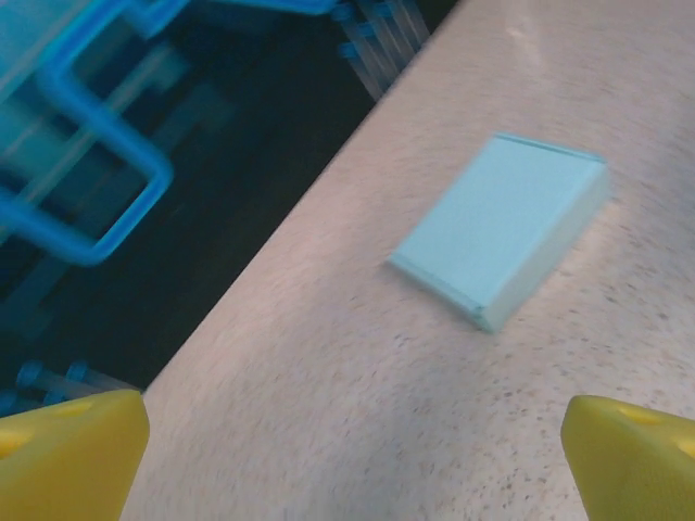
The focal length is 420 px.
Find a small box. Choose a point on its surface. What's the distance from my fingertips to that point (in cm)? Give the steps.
Where the fingertips would meet: at (353, 415), depth ≈ 9.3 cm
Small box: at (510, 217), depth ≈ 32.4 cm
Ahead = object depth - fingertip depth = 32.4 - 9.3 = 23.1 cm
Right of the fingertips ≈ 12.4 cm
Down from the fingertips ≈ -6.7 cm
Distance = √(ahead² + right² + down²) = √(23.1² + 12.4² + (-6.7)²) = 27.1 cm
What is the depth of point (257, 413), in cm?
41.1
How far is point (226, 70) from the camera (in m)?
0.454
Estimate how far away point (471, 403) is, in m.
0.309
